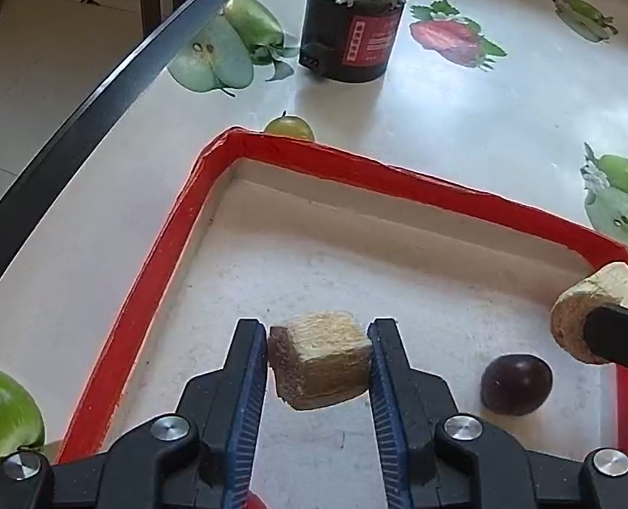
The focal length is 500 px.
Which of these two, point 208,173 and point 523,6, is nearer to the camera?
point 208,173

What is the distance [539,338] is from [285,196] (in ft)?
0.439

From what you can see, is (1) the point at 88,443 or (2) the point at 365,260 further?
(2) the point at 365,260

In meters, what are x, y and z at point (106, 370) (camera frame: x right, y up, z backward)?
(-0.067, -0.039, -0.149)

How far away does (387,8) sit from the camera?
0.811 feet

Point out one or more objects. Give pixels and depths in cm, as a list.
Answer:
- tray (179,234): 18.6 cm

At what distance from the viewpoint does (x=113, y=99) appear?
23.7 centimetres

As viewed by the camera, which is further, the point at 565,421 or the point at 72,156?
the point at 72,156

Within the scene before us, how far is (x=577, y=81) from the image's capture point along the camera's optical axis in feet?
1.089

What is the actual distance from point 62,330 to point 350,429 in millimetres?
114

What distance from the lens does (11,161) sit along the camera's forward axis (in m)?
1.130

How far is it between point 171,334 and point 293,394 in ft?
0.280

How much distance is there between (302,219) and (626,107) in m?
0.292

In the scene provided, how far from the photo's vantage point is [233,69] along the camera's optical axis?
0.861 ft

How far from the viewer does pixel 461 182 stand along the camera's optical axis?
255 mm

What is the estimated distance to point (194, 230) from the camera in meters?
0.204

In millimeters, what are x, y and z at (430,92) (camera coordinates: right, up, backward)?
(73, 101, -294)

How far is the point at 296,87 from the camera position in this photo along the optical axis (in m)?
0.278
